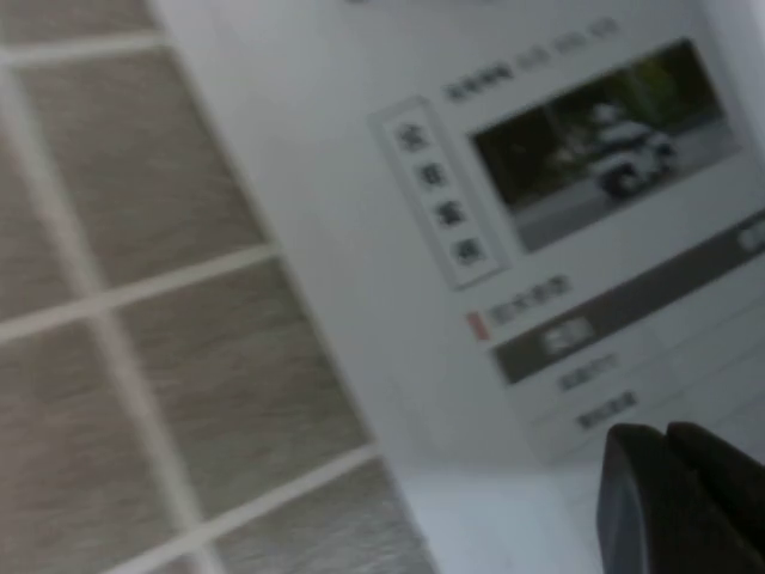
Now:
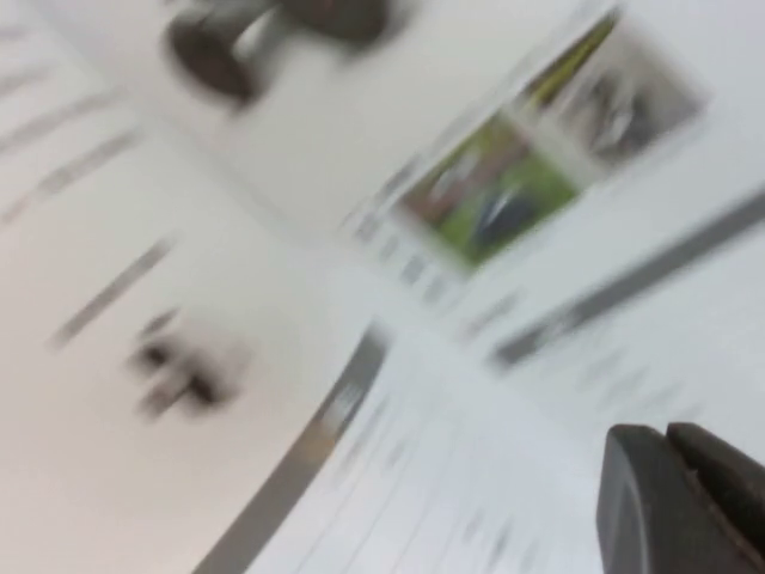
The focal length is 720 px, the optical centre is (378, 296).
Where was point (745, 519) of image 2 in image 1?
on the gripper
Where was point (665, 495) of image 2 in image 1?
on the gripper
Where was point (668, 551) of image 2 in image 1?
on the gripper
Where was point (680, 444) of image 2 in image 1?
on the gripper
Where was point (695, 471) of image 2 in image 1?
on the gripper
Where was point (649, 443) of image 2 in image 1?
on the gripper
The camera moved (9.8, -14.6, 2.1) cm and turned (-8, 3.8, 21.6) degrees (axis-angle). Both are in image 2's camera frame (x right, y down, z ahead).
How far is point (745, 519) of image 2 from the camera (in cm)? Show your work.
Match in image 1: it moves with the camera, so can't triangulate
Depth by eye ≈ 8.7 cm
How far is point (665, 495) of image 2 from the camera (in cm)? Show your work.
Match in image 1: it moves with the camera, so can't triangulate
Depth by eye ≈ 8.8 cm
